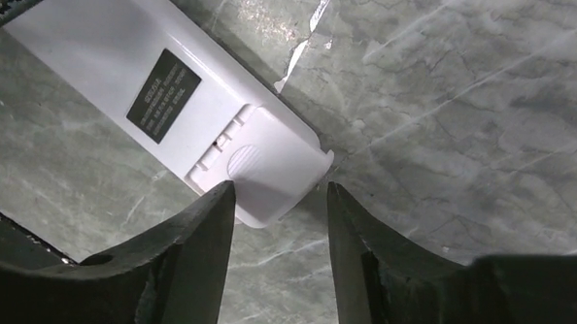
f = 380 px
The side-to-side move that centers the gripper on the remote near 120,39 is 5.7 cm to the left.
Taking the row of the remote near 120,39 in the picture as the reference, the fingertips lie below it.
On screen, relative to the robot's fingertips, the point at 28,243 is lower.
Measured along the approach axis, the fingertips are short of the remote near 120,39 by 3.5 cm.
